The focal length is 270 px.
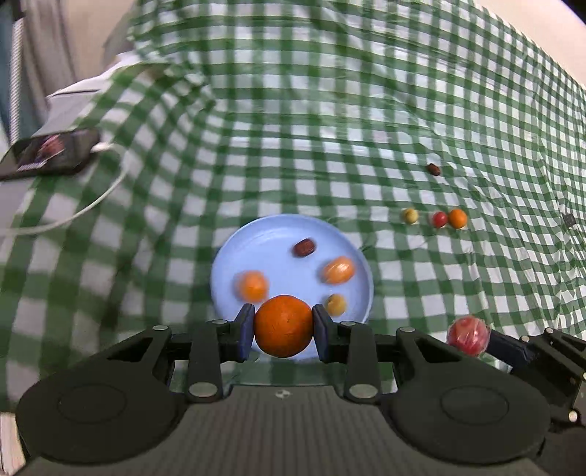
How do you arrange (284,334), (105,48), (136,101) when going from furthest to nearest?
(105,48)
(136,101)
(284,334)

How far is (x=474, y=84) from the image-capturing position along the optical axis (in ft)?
1.640

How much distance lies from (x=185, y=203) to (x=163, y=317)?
6.90 inches

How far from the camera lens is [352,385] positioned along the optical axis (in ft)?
0.201

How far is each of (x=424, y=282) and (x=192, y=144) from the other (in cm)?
45.2

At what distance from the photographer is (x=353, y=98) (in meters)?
0.538

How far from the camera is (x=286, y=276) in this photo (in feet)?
1.149

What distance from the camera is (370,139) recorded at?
55.4cm

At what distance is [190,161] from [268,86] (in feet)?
0.815

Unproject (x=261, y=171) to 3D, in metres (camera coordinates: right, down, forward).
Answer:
(-0.040, -0.126, 0.465)

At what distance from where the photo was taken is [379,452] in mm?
38

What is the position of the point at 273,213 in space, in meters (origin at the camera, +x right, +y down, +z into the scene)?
(-0.016, -0.046, 0.416)

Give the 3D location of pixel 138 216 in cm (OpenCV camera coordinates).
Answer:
(-17.5, -3.2, 29.4)

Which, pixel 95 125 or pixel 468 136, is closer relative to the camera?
pixel 95 125

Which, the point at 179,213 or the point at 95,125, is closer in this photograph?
the point at 95,125

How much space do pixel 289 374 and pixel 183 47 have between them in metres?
0.637

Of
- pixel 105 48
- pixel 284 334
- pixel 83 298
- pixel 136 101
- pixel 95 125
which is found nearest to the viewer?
pixel 284 334

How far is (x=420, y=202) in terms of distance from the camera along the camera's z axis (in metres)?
0.469

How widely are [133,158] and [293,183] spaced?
0.263 metres

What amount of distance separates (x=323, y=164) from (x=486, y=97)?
21.56 inches

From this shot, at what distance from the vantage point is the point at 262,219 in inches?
14.67

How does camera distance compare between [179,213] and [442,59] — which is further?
[442,59]

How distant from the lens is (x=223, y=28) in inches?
16.72
